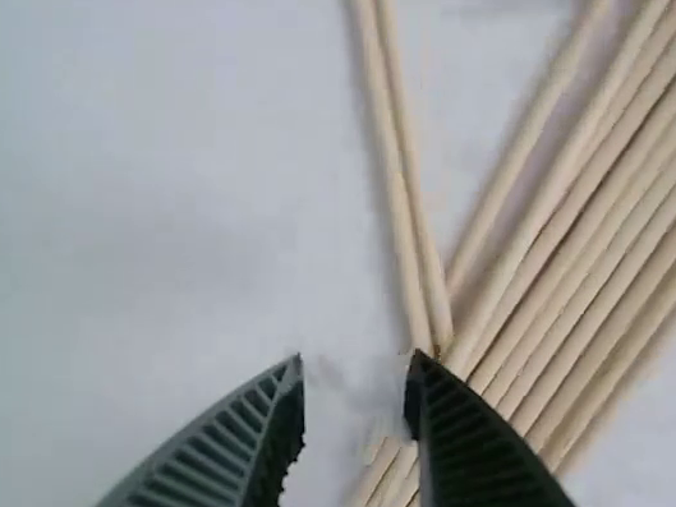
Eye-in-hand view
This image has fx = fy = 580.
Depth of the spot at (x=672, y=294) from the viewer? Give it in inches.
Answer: 6.8
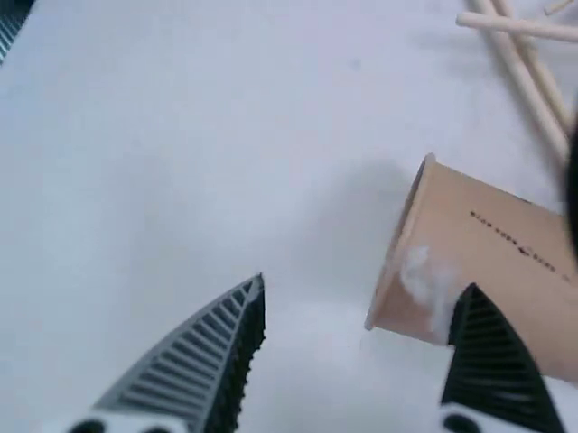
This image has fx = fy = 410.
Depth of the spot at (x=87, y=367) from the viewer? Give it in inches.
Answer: 11.9
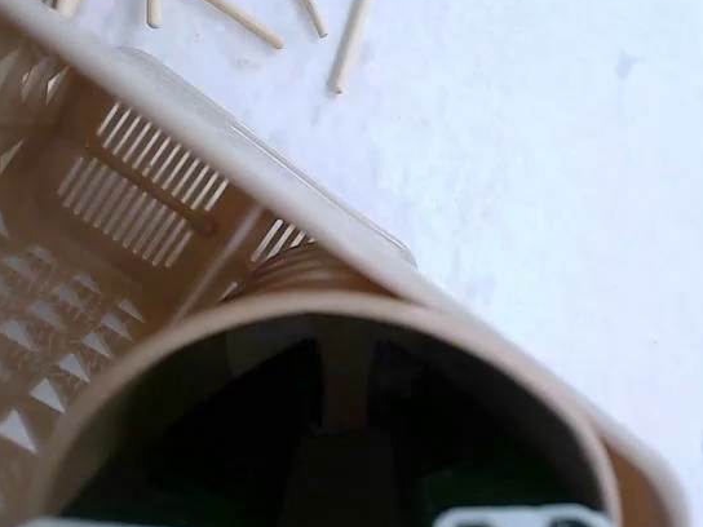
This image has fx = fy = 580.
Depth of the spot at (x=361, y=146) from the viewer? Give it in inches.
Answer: 9.5
